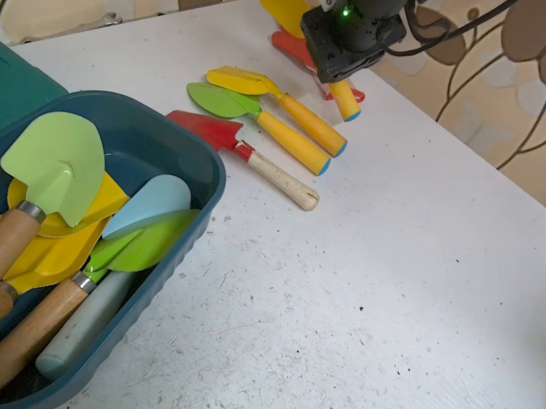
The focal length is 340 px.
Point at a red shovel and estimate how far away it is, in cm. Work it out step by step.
Location: (215, 130)
Edges: (192, 113), (319, 197)
Apparent size = sqrt((319 - 192)**2 + (197 - 113)**2) = 152 px
Real size ~ 17.7 cm
Distance from the camera = focal length * real size / apparent size = 340 * 17.7 / 152 = 39.6 cm
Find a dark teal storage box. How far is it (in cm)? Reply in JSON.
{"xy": [137, 143], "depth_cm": 34.8}
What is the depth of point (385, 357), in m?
0.328
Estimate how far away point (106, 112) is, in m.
0.327
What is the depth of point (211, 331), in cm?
29.7
